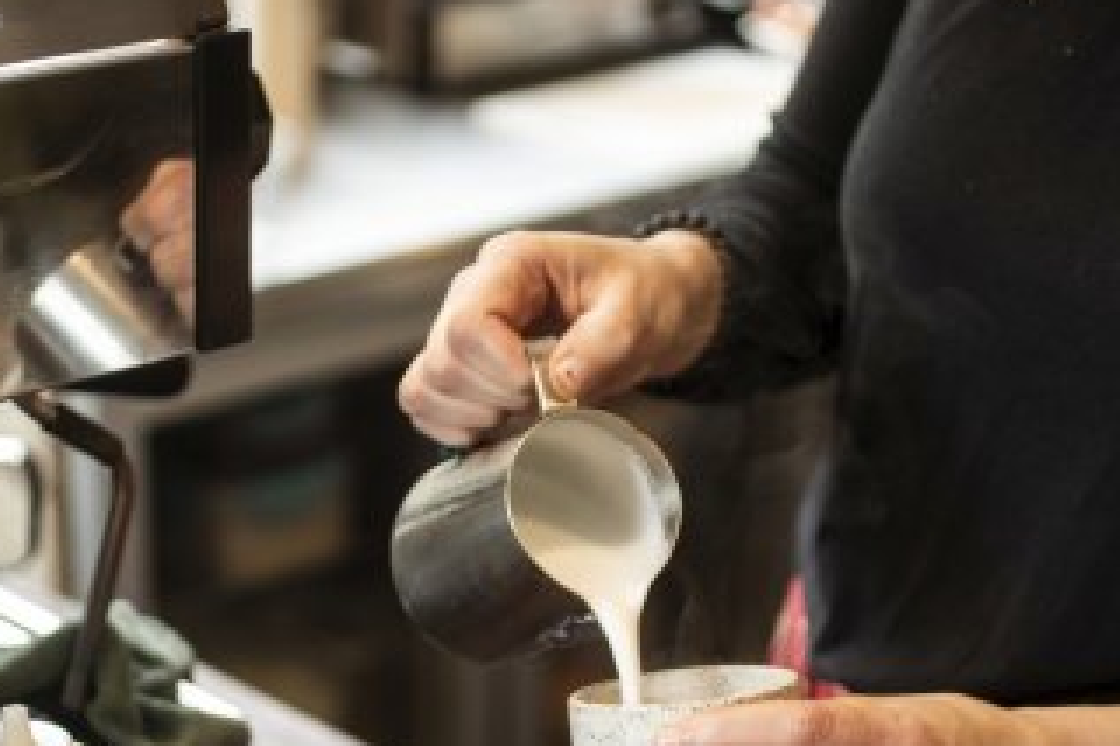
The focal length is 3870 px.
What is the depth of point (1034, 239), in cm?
158.2
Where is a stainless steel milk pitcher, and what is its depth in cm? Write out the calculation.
Pixel: (495, 527)
Edge pixels: (414, 621), (635, 429)
Size in the image = √((635 - 414)² + (621 - 429)²) = 293 px
Actual size ≈ 11.1 cm
Depth = focal length · actual size / size in the image = 3870 · 11.1 / 293 = 146.6 cm
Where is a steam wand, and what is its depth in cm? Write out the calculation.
Pixel: (110, 534)
Edge pixels: (78, 712), (82, 415)
Size in the image = √((82 - 78)² + (712 - 415)²) = 297 px
Actual size ≈ 11.4 cm
Depth = focal length · actual size / size in the image = 3870 · 11.4 / 297 = 148.5 cm
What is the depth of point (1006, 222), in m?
1.589
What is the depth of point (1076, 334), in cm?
157.3
